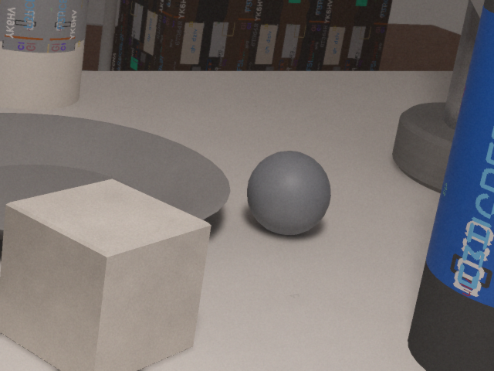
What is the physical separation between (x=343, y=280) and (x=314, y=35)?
209.9 centimetres

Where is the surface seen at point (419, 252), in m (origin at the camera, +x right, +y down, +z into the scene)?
(0.094, 0.036, 0.555)

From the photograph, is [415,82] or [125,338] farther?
[415,82]

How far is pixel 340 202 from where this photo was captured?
0.613 metres

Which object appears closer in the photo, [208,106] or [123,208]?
[123,208]

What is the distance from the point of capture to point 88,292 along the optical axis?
0.366 meters

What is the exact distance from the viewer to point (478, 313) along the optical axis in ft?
1.332

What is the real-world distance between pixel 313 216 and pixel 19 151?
0.585 feet

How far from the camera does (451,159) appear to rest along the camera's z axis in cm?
41.8

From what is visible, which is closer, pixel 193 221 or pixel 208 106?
pixel 193 221

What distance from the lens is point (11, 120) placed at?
23.69 inches

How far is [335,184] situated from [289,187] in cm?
12.4

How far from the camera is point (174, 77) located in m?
0.840

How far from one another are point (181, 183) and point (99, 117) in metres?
0.161

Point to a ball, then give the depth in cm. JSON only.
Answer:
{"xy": [289, 192], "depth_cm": 52.3}

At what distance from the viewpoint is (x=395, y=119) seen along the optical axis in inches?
32.28

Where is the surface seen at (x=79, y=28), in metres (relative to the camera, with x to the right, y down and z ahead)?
(-0.116, -0.108, 0.703)

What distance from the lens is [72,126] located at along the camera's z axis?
0.611 m
